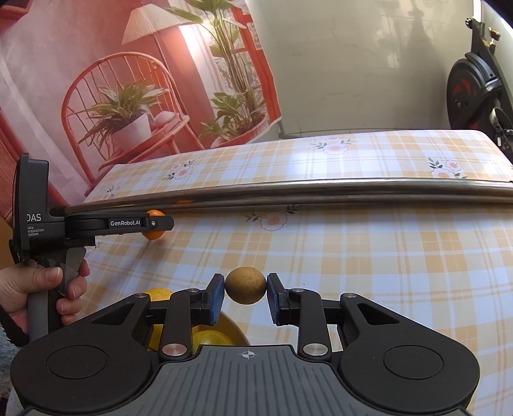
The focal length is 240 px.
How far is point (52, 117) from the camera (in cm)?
47.9
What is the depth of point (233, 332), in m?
0.170
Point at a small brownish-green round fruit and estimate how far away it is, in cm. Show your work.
Location: (244, 285)
Opposite edges: (245, 266), (245, 304)
Size in pixels = 304 - 266 = 38 px
Real size: about 2.2 cm
Distance from the camera = focal length * real size / size in pixels = 240 * 2.2 / 38 = 13.9 cm
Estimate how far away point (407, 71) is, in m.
0.839
